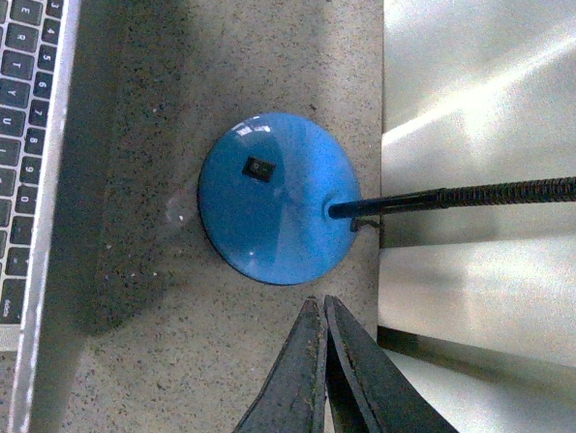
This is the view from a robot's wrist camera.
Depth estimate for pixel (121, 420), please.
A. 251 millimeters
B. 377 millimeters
A.
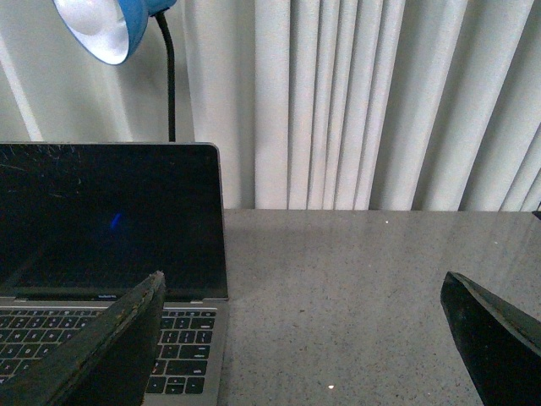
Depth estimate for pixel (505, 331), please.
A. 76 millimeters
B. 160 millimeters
A.
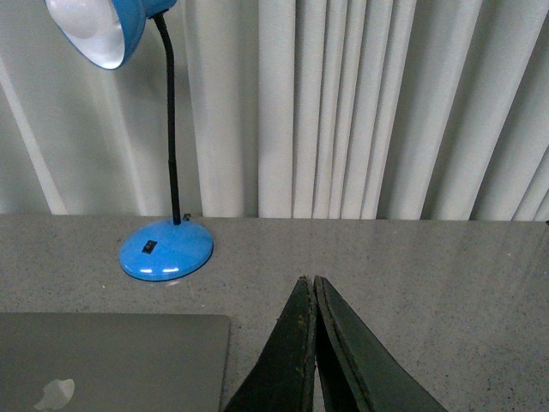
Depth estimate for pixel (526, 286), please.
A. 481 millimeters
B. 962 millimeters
A.
